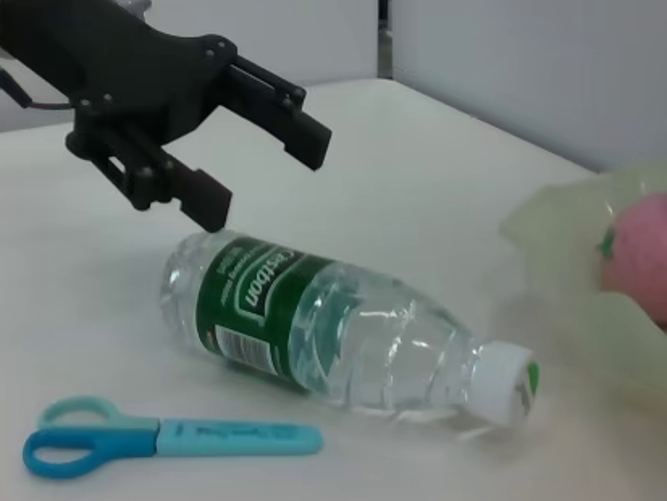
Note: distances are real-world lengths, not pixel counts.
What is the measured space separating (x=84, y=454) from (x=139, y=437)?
0.081 ft

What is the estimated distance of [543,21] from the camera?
729 mm

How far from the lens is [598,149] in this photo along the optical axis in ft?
2.320

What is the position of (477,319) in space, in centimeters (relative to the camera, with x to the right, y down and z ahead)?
(7.4, 3.5, 51.7)

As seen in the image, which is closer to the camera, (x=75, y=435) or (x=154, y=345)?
(x=75, y=435)

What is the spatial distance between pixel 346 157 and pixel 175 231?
18.0cm

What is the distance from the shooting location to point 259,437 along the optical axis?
410 mm

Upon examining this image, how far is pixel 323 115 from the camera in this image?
85.5 cm

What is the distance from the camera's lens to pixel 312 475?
399 millimetres

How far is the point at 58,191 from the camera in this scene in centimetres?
69.7

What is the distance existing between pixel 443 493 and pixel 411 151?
411 mm

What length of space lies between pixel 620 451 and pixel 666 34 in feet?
1.023

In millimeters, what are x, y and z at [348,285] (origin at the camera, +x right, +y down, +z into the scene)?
(6, 15, 428)

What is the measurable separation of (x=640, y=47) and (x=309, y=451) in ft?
1.246

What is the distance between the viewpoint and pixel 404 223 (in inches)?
24.92

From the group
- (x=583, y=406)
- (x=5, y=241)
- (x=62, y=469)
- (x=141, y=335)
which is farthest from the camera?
(x=5, y=241)

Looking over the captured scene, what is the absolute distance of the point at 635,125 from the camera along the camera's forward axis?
0.667m

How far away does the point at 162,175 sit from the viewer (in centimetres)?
42.6

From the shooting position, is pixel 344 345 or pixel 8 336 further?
pixel 8 336

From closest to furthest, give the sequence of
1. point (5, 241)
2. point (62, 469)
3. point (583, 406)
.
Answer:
point (62, 469) < point (583, 406) < point (5, 241)

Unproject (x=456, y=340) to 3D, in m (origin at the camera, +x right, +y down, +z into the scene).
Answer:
(0.050, 0.037, 0.409)

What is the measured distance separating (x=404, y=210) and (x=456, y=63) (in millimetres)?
247

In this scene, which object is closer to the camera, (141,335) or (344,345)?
(344,345)
